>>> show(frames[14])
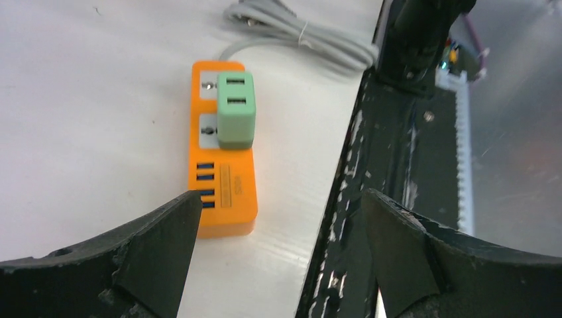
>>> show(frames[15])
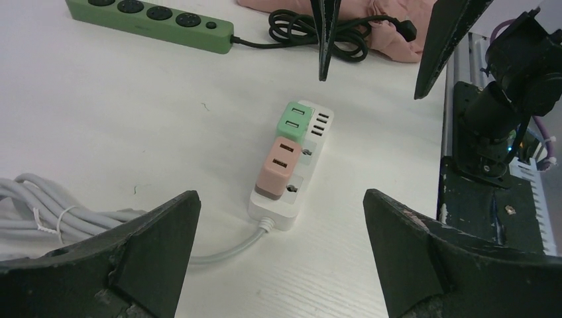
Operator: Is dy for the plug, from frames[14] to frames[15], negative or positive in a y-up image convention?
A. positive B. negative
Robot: B
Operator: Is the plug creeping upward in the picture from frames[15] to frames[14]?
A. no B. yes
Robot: B
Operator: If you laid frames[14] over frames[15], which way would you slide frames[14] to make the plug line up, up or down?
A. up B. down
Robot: B
